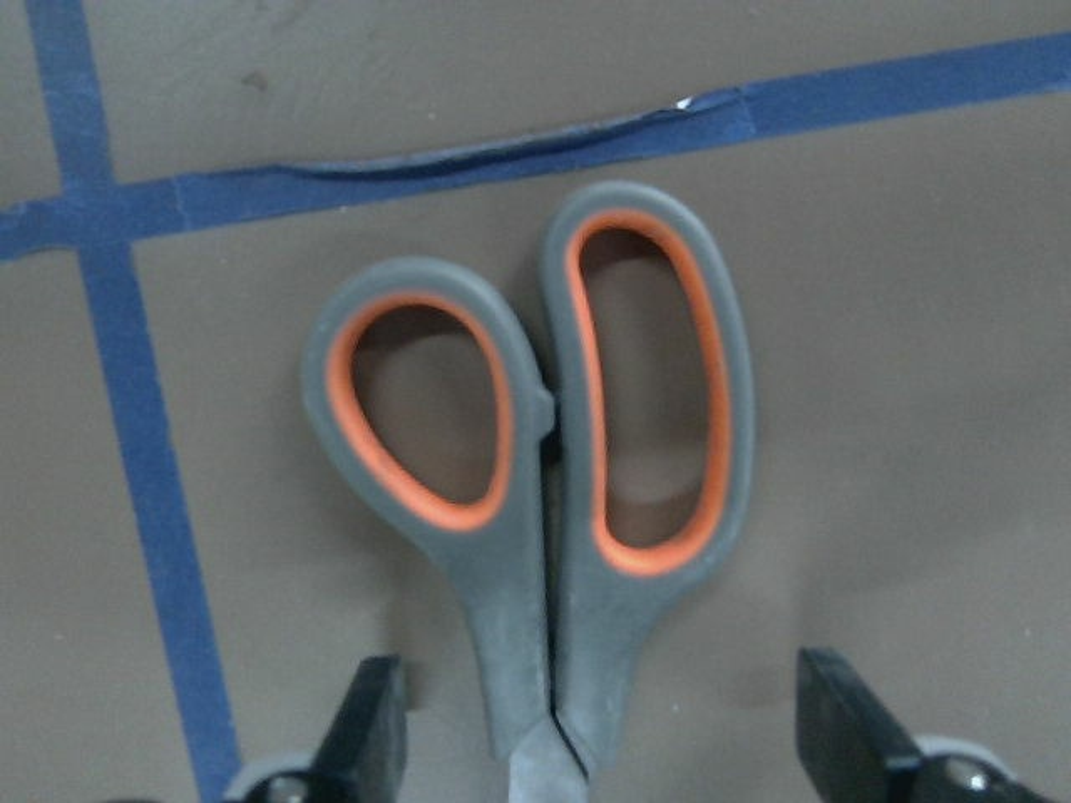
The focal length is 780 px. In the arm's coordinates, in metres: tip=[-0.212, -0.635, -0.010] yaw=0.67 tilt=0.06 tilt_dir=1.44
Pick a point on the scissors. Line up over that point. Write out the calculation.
Scissors: pixel (586, 594)
Going straight down, the gripper lands at: (596, 684)
Gap right in the image ≈ -0.003 m
Gap up in the image ≈ 0.025 m
Image right, in the arm's axes = (cos(yaw), sin(yaw)) = (cos(0.67), sin(0.67)) = (0.784, 0.621)
Image up, in the arm's axes = (-sin(yaw), cos(yaw)) = (-0.621, 0.784)
Move = gap right × image right + gap up × image up = -0.003 × (0.784, 0.621) + 0.025 × (-0.621, 0.784) = (-0.018, 0.018) m
Goal = tip + move = (-0.212, -0.635) + (-0.018, 0.018) = (-0.230, -0.617) m
Distance to move = √((-0.018)² + 0.018²) = 0.025 m
Already lined up (within 0.02 m)? 0.025 ≥ 0.02, so no
